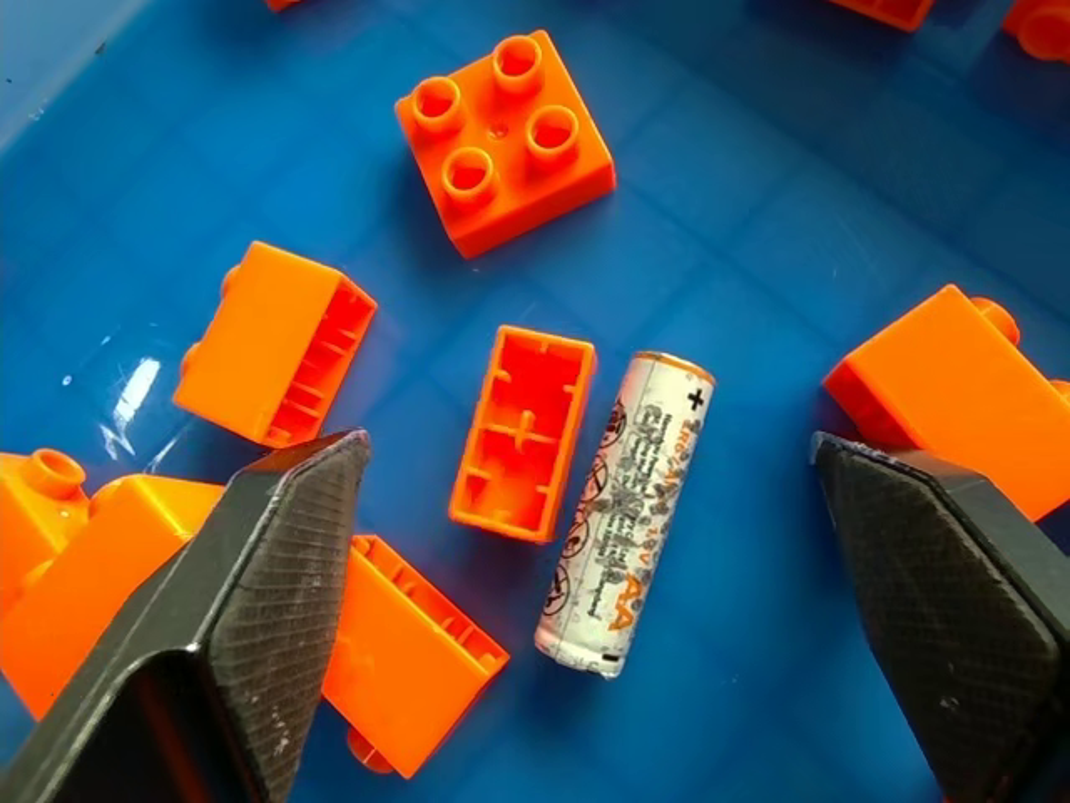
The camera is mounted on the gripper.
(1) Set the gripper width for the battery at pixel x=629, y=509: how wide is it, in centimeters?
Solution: 1.3
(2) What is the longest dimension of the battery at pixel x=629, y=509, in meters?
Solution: 0.047
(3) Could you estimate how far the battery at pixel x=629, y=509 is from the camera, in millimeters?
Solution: 94
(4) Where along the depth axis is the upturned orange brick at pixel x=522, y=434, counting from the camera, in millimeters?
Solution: 105
